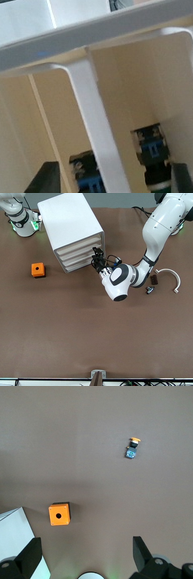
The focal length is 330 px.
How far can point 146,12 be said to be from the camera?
15.5 cm

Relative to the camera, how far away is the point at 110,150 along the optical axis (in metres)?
0.172

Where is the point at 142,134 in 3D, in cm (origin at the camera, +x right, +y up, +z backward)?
(5.0, -4.1, -35.4)

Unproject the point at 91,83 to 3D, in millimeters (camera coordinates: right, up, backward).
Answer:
(-2, 7, -163)

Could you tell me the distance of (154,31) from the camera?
16.2 centimetres

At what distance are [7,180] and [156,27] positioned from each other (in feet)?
0.417

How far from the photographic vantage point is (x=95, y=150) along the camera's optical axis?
0.566ft

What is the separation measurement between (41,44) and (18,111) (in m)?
0.164

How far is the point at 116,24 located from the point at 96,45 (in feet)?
0.047

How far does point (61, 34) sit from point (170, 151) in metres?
0.229

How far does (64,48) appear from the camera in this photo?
0.154 metres

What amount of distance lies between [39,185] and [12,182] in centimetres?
8.4

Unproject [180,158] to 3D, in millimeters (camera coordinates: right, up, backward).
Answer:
(83, -60, -318)

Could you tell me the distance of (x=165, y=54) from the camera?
0.802 ft

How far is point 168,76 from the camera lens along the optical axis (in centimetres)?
26.1

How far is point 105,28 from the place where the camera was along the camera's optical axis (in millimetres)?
154

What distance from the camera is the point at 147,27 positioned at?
15.7 cm
